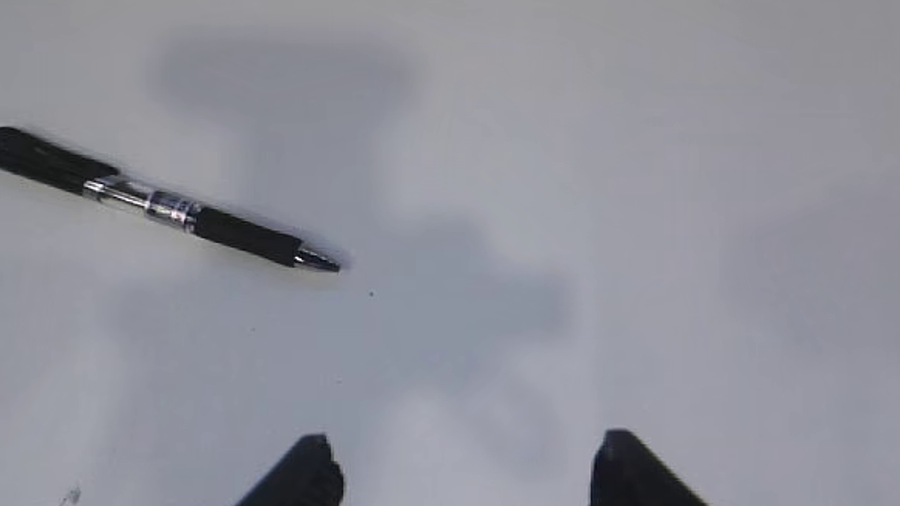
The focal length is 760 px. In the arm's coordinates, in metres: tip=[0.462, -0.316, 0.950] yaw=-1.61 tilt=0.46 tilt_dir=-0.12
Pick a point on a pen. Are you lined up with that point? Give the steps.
Pen: pixel (6, 147)
Going straight down, the gripper lands at: (435, 376)
Gap right in the picture ~ -0.155 m
Gap up in the picture ~ 0.086 m
Picture right, in the arm's axes = (cos(yaw), sin(yaw)) = (cos(-1.61), sin(-1.61)) = (-0.039, -0.999)
Picture up, in the arm's axes = (-sin(yaw), cos(yaw)) = (0.999, -0.039)
Move = gap right * picture right + gap up * picture up = -0.155 * (-0.039, -0.999) + 0.086 * (0.999, -0.039) = (0.092, 0.151) m
New position = tip + move = (0.462, -0.316) + (0.092, 0.151) = (0.554, -0.165) m
Distance to move = sqrt(0.092**2 + 0.151**2) = 0.177 m
Lined up (within 0.02 m)? 0.177 >= 0.02, so no
